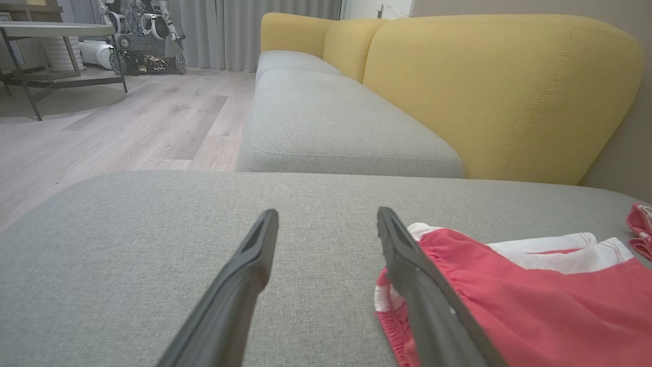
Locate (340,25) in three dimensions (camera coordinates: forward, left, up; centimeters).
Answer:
(205.3, -11.9, 126.2)

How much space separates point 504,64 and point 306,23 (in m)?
2.327

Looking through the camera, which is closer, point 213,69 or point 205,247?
point 205,247

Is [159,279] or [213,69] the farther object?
[213,69]

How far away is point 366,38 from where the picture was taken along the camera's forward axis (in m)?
1.490

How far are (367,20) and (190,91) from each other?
5.090 feet

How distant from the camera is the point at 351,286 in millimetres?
209

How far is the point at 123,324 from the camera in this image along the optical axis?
16.5 centimetres

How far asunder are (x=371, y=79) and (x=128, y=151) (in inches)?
49.24

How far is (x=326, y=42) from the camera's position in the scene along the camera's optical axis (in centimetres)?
242.2

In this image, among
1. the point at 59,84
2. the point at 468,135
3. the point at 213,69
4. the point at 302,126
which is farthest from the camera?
the point at 213,69

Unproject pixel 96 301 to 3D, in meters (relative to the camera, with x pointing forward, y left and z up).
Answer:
(0.178, 0.171, -0.088)

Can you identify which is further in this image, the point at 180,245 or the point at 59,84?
the point at 59,84

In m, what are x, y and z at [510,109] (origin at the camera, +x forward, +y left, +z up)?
(0.581, -0.427, 0.171)

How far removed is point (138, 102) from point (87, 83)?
1.200 ft

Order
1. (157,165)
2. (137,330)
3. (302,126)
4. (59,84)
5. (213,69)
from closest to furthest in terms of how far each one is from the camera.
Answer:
(137,330) → (302,126) → (157,165) → (59,84) → (213,69)

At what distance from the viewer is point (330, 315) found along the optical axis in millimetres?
185

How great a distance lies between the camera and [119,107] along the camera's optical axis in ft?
5.369

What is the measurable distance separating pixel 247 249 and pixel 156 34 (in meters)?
3.431

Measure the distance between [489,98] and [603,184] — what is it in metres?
0.387

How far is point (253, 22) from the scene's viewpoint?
3115 mm

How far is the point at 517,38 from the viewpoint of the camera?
0.585 metres

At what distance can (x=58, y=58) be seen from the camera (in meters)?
2.196
